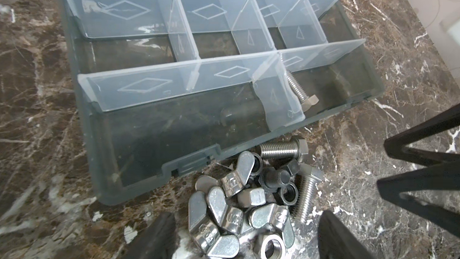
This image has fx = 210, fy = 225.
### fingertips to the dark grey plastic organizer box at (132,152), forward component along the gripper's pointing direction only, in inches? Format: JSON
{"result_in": 2.8}

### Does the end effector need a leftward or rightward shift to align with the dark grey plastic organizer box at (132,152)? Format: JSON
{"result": "left"}

